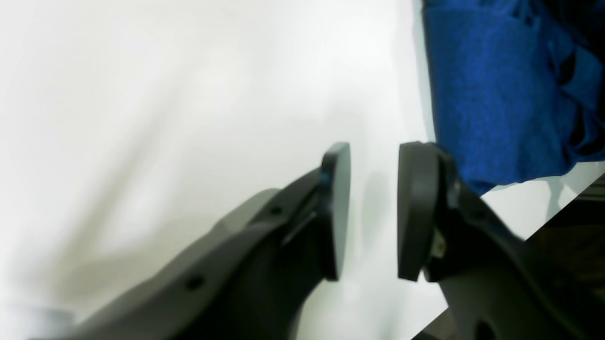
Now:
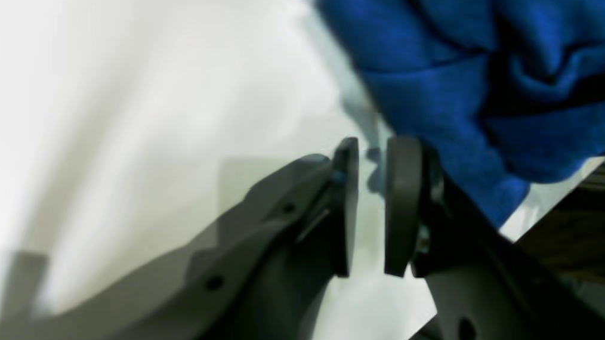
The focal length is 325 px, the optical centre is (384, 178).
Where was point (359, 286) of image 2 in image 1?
[351, 296]
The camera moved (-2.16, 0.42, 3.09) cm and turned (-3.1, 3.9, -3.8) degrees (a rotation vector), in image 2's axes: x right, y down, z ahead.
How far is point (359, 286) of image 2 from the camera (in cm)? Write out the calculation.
In image 1: (351, 296)
Lens distortion: small
Without the rotation = (351, 296) rotated by (3.1, -3.9, 3.8) degrees = (322, 274)
Shift in x = 322 − 359 = -37 px
Pixels from centre = 322 − 384 = -62 px
Depth = (focal length × move right − pixels from centre × move ahead) ÷ shift = (325 × (-2.16) − (-62) × 3.09) ÷ (-37) = (-702 − (-191.58)) ÷ (-37) = -510.42 ÷ (-37) = 13.8 cm
